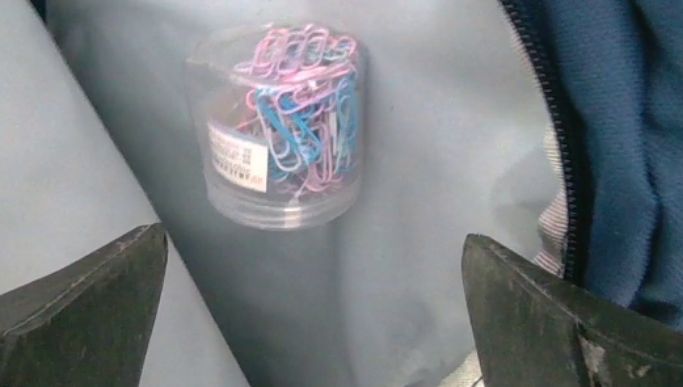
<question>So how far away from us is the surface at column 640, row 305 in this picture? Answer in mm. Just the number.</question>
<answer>135</answer>
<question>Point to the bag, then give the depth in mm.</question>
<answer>column 681, row 57, 111 mm</answer>
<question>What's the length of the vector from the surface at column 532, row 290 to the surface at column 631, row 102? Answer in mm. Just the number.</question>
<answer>47</answer>
